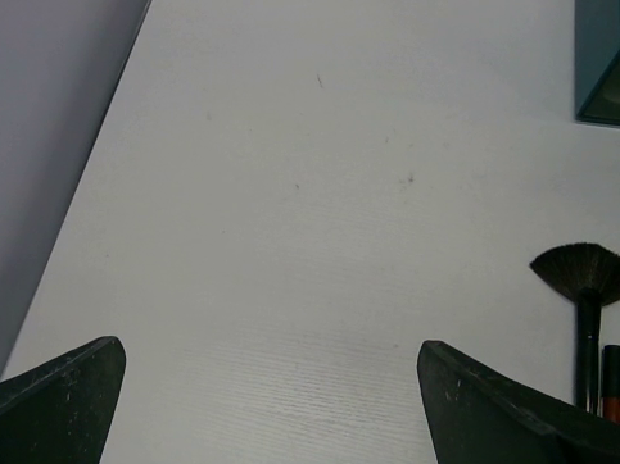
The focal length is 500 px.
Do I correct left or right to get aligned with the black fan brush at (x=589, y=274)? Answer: Right.
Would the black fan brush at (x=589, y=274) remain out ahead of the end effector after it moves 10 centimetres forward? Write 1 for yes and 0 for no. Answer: 1
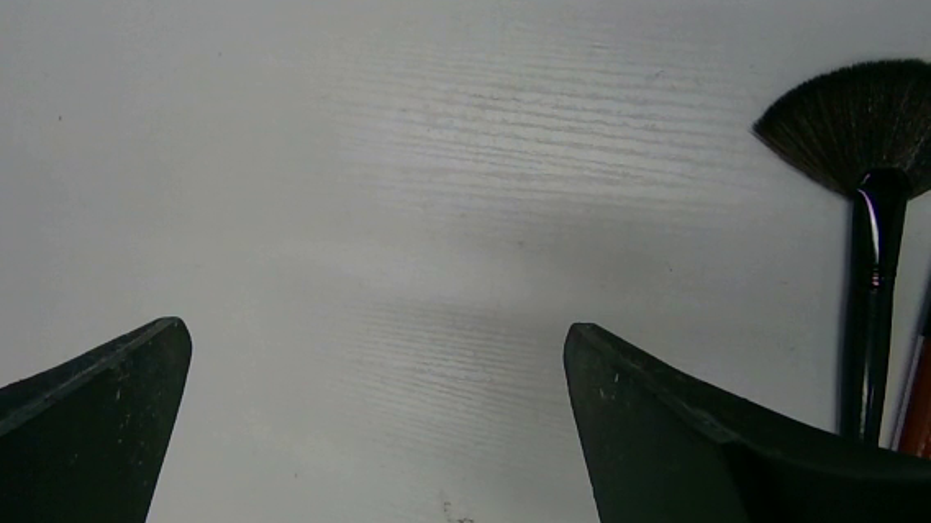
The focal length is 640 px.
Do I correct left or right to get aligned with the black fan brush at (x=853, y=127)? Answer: Right.
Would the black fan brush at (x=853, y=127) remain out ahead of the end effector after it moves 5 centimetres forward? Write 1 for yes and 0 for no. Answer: 1
